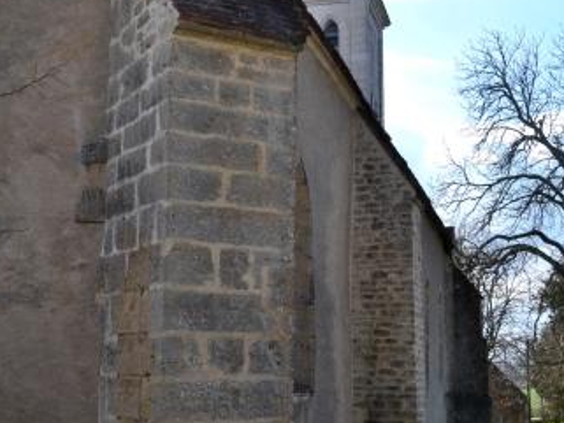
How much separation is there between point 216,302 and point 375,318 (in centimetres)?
680

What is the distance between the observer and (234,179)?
5.72 meters

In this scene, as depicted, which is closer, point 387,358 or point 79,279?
point 79,279

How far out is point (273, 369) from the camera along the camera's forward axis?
221 inches

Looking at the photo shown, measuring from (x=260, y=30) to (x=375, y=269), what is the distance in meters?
6.79

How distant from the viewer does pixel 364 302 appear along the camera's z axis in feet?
39.7

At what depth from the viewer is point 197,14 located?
5.63 metres

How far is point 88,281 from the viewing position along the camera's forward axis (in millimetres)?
6614

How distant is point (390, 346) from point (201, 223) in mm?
6846

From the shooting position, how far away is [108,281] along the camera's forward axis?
6276 millimetres

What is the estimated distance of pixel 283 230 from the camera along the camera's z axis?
587cm

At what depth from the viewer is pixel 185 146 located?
5604 mm

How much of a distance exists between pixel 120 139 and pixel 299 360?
4.22 m

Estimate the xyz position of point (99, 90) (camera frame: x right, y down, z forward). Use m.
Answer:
(-1.48, -0.98, 6.91)

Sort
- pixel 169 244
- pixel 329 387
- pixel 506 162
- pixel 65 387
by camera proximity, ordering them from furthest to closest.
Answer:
pixel 506 162
pixel 329 387
pixel 65 387
pixel 169 244

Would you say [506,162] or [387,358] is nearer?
[387,358]

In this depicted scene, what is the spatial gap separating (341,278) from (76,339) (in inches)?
219

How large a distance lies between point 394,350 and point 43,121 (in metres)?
6.53

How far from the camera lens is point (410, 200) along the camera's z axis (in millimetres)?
12132

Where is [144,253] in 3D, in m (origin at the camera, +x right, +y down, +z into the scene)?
(-0.91, 0.28, 5.68)

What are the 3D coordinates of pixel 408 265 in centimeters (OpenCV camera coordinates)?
(179, 77, 1189)

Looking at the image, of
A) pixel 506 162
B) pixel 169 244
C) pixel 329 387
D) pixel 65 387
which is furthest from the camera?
pixel 506 162

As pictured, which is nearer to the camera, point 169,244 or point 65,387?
point 169,244
